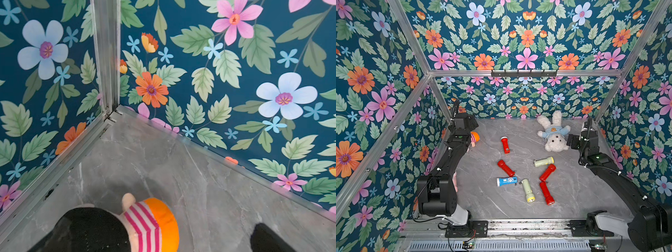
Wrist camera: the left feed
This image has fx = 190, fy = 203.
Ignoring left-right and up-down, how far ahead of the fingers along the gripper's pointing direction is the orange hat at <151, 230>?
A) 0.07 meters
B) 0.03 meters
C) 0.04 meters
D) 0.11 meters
D

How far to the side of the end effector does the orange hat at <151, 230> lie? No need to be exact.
Left 0.02 meters

